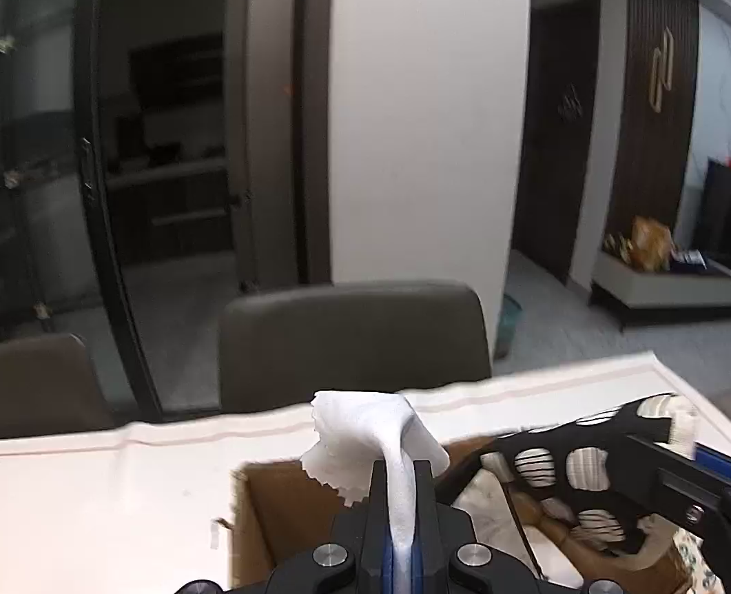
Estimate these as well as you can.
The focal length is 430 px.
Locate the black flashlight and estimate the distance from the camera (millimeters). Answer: I can't spot any black flashlight.
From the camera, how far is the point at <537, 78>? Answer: Maybe 2877 millimetres.
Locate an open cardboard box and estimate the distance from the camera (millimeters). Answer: <268, 517>, 250 millimetres
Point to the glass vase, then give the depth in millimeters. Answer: I don't see any glass vase in this image.
